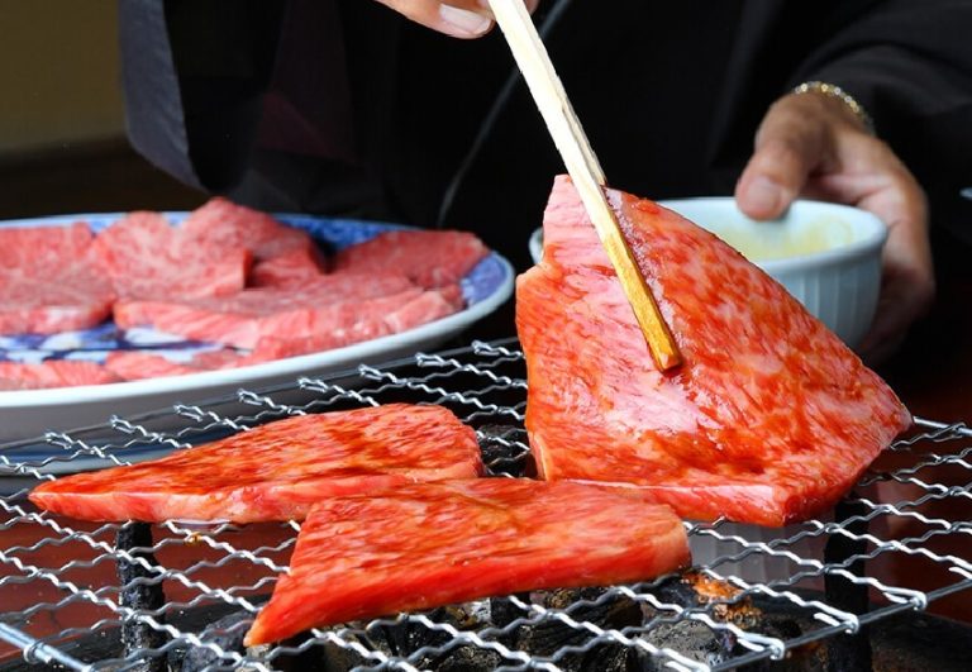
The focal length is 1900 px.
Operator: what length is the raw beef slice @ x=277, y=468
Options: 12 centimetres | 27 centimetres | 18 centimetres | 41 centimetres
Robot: 12 centimetres
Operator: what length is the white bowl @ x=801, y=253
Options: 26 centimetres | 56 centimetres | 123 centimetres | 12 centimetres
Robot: 12 centimetres
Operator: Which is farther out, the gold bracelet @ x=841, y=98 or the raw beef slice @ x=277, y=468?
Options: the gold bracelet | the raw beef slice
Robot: the gold bracelet
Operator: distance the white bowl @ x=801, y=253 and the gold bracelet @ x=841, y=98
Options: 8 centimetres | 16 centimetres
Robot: 16 centimetres
